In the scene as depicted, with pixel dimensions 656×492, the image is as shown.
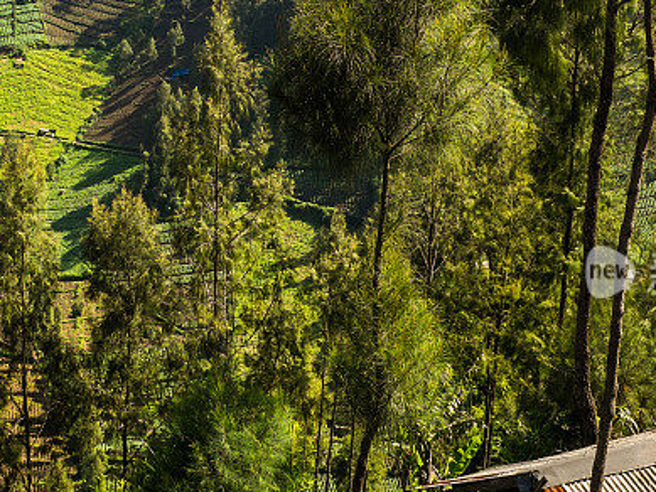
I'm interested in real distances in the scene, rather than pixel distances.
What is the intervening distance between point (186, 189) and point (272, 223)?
5.01 ft

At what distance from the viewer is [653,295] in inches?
558

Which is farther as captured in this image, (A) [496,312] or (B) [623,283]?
(A) [496,312]

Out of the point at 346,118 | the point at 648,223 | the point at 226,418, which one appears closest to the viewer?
the point at 346,118

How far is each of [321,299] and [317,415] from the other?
27.9 ft

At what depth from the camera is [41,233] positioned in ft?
53.4

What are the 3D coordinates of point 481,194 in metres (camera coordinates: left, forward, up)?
(-2.45, 14.39, 0.82)

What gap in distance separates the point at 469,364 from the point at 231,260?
422 centimetres

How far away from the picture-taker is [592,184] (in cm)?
731

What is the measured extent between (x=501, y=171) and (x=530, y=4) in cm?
698

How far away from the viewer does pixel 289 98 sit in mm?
6733

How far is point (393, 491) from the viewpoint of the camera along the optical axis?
1588 cm

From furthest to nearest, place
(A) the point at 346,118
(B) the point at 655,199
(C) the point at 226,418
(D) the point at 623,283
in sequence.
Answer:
(B) the point at 655,199 > (C) the point at 226,418 > (A) the point at 346,118 > (D) the point at 623,283

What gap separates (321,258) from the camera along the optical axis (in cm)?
1598

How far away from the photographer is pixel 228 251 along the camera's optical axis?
1463 centimetres

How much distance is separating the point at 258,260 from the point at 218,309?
3.64 ft

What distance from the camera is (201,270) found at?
14859 mm

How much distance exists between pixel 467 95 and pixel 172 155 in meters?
8.67

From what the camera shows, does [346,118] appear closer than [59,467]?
Yes

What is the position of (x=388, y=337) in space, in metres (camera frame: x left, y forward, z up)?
(-0.42, 6.27, -0.65)

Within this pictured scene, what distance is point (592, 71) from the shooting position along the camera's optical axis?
12.5m

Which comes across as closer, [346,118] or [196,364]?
[346,118]

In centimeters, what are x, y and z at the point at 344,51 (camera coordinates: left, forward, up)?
(-11, 632, 138)
